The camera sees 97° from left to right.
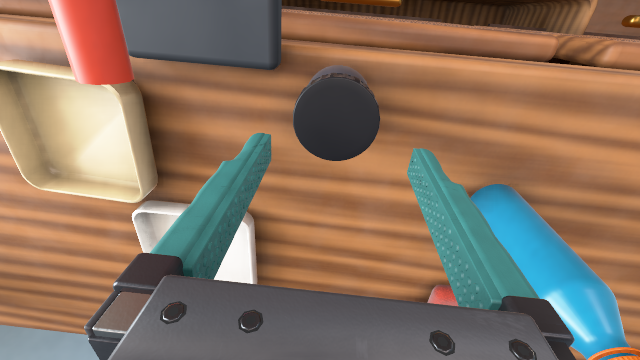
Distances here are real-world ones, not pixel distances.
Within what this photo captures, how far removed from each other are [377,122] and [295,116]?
0.06 meters

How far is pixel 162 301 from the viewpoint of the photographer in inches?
2.26

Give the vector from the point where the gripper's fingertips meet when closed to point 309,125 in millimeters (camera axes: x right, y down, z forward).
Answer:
(-20, -28, 58)

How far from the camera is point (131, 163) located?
340mm

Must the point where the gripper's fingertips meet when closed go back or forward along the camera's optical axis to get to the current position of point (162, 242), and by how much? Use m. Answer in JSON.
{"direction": "back", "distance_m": 0.082}

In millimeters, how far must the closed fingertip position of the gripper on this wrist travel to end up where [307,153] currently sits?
158

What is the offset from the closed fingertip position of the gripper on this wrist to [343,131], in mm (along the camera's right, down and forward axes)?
(7, -23, 59)

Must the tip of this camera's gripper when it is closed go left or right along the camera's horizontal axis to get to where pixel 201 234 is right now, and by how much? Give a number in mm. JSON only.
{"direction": "left", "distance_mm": 49}

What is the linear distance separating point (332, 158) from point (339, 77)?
65 mm

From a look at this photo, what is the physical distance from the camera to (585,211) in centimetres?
33.5

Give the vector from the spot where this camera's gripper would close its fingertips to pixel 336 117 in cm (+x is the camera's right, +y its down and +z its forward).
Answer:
(0.1, -3.3, 5.3)

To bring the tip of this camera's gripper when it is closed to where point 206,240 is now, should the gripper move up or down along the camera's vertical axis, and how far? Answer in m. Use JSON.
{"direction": "down", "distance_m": 0.034}

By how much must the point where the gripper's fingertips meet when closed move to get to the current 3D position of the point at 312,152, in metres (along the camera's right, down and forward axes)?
(-0.018, -0.008, 0.070)

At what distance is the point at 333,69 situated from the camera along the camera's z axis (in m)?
0.24

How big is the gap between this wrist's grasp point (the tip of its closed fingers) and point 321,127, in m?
0.07

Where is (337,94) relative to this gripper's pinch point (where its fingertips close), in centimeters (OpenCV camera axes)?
(0.1, -4.8, 4.4)

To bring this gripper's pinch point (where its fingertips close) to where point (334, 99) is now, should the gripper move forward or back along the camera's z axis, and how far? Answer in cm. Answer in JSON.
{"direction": "forward", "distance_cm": 4.6}

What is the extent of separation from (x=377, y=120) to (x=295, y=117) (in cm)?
6.4

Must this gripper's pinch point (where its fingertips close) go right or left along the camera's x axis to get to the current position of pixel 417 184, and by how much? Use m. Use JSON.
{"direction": "right", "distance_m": 0.039}

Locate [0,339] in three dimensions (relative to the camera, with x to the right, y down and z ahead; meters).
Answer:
(-1.232, 0.615, 1.099)
